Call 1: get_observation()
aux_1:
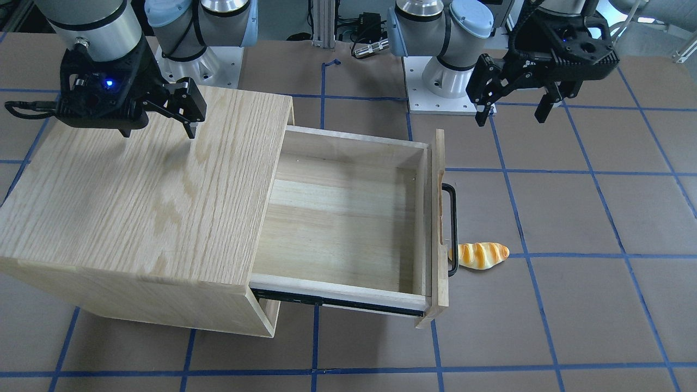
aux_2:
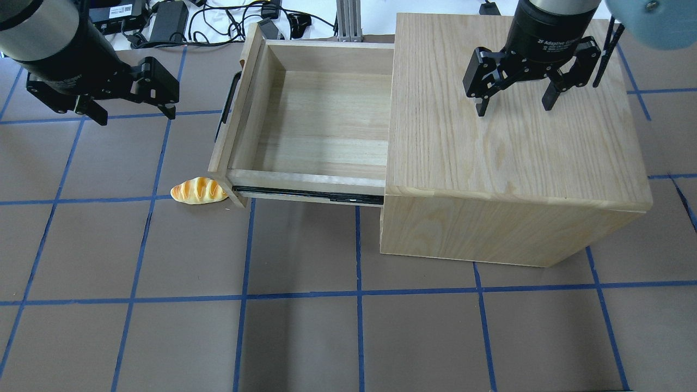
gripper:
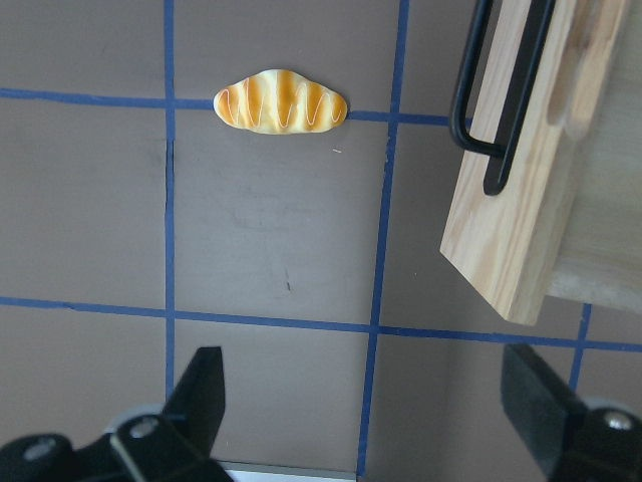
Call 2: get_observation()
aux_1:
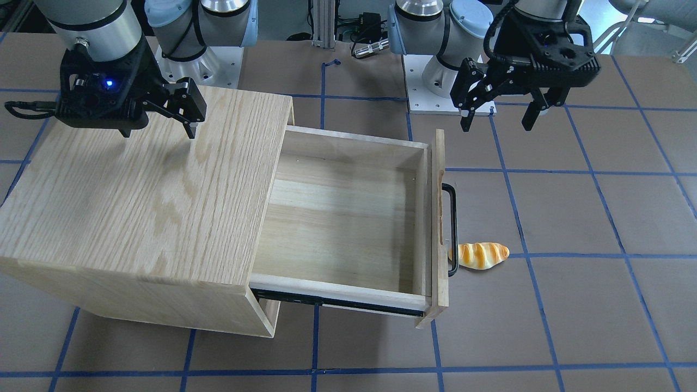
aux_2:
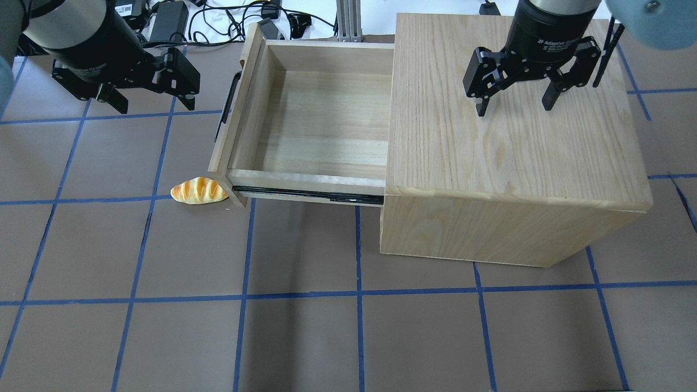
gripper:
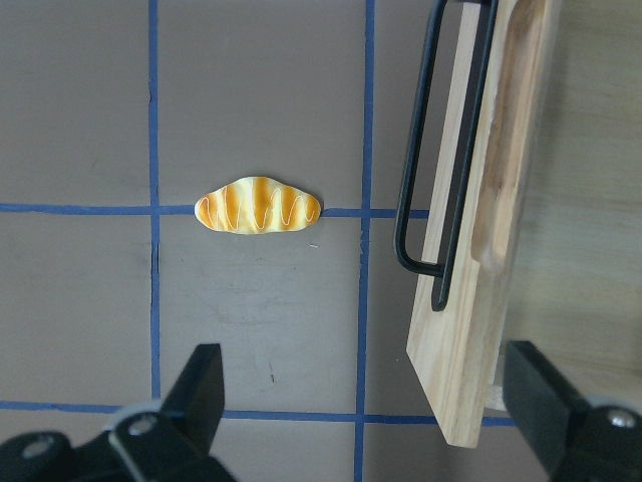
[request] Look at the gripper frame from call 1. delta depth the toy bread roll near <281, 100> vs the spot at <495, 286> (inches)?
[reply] 8.2
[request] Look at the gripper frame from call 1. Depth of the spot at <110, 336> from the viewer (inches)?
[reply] 21.1
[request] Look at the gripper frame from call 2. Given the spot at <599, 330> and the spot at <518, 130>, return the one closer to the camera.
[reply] spot at <518, 130>
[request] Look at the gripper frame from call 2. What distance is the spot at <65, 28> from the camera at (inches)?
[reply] 19.7
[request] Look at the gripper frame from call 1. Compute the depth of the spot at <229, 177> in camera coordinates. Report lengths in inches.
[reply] 19.5
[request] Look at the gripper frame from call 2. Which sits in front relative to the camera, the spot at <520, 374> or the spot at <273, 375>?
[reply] spot at <520, 374>
